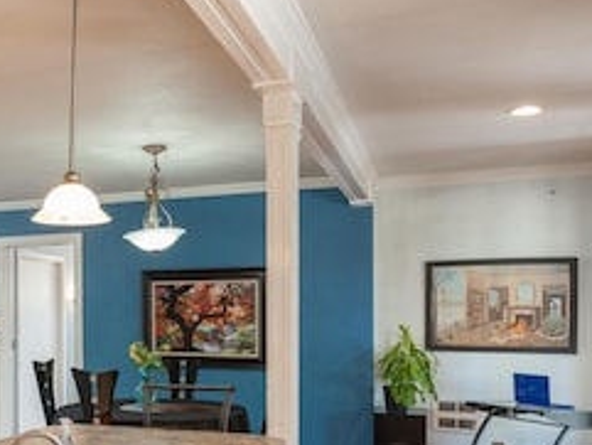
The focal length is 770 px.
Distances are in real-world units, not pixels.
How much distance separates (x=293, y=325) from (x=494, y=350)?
11.5 ft

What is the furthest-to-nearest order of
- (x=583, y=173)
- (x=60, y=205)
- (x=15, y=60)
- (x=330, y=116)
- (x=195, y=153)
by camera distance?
1. (x=583, y=173)
2. (x=195, y=153)
3. (x=330, y=116)
4. (x=15, y=60)
5. (x=60, y=205)

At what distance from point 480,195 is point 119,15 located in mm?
4041

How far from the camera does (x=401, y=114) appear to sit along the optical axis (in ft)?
14.8

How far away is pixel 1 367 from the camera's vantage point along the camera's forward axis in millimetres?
6568

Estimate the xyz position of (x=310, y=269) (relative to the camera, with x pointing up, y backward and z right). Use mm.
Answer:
(-385, -6399, 84)

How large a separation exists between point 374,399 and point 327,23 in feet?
12.5

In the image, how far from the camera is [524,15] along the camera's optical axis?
127 inches

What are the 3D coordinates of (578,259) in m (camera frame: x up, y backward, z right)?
(-0.30, -6.16, 1.92)

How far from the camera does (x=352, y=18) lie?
3.08 m

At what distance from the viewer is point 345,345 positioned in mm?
6277

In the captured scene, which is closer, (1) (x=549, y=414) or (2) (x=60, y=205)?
(2) (x=60, y=205)

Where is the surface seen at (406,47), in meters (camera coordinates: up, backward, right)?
(0.69, -3.44, 0.41)

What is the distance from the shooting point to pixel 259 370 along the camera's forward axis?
6240 mm

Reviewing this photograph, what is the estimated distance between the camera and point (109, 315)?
21.6 feet

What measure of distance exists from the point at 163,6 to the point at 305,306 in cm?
384

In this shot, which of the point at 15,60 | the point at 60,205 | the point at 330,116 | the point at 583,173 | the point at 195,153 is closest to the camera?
the point at 60,205

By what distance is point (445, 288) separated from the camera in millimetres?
6290

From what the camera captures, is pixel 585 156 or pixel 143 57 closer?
pixel 143 57

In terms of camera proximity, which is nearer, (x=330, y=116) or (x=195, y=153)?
(x=330, y=116)

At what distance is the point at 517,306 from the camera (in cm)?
621

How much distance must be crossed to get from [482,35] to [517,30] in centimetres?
12

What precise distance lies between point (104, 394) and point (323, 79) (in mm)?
2267
